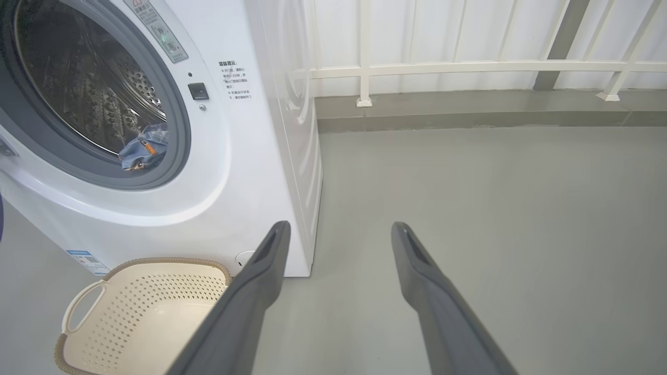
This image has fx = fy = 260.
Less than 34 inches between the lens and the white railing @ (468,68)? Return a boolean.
false

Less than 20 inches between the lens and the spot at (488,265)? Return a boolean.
false

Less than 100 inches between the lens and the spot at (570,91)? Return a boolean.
true

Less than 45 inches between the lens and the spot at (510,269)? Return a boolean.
true

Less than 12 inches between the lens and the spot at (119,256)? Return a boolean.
false

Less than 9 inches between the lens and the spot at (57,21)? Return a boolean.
false

